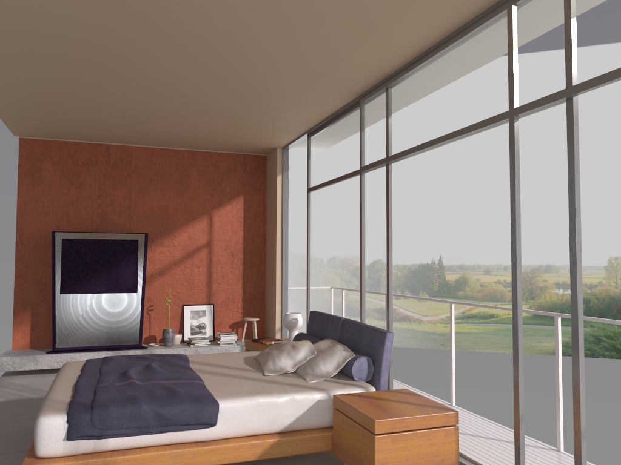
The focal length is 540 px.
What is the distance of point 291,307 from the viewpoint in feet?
84.9

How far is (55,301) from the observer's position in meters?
6.99

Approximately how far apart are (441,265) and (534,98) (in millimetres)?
8043

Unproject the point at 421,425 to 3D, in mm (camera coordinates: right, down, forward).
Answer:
(646, 1128, 3140)

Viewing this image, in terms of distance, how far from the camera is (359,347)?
14.3 feet

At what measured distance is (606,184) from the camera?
21597 millimetres

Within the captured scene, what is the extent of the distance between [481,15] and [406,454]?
2.88 meters

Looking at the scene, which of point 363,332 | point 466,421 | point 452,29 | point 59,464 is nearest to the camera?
point 59,464

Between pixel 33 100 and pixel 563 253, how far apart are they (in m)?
21.1

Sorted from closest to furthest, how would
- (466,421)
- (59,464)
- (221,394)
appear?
(59,464) < (221,394) < (466,421)

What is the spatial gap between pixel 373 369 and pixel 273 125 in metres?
3.67

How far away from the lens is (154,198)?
25.9 ft

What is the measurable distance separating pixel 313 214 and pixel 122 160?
18.2m

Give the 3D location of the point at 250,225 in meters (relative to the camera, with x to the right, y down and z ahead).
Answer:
(-0.94, -0.11, 8.38)

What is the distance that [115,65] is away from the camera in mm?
4652

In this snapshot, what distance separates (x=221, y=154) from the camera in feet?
27.2

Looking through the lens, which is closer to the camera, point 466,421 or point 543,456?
point 543,456

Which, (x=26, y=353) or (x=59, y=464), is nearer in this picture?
(x=59, y=464)

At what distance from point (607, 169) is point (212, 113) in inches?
798

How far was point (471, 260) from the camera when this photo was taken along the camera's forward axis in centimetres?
2319

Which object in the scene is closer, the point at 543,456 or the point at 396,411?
the point at 396,411

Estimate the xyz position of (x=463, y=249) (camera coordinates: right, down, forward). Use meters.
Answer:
(6.62, 0.72, 23.33)

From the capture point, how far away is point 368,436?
3.11 m
